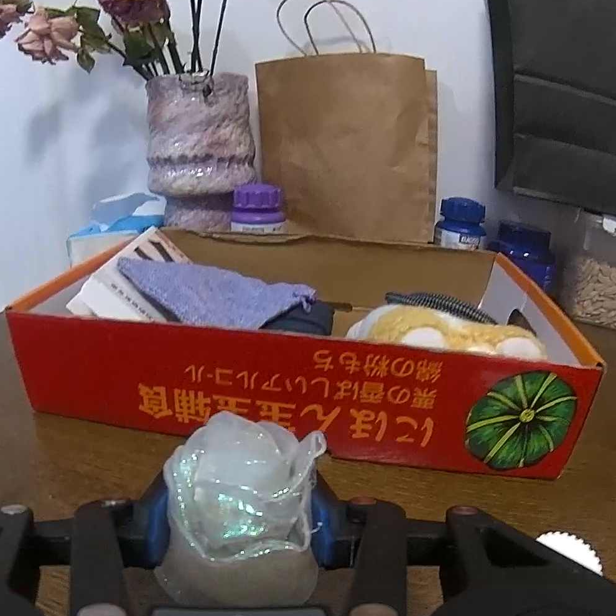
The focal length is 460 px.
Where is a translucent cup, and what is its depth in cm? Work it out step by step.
Pixel: (239, 520)
Endpoints: (167, 506), (311, 516)
Size in the image = sqrt((311 - 167)^2 + (516 - 506)^2) = 144 px
True size: about 3.6 cm
Depth = focal length * true size / size in the image = 460 * 3.6 / 144 = 11.5 cm
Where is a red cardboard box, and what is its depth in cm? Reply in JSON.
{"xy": [301, 396], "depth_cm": 21.7}
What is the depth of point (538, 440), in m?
0.194
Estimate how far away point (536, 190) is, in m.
0.357
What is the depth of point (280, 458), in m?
0.119
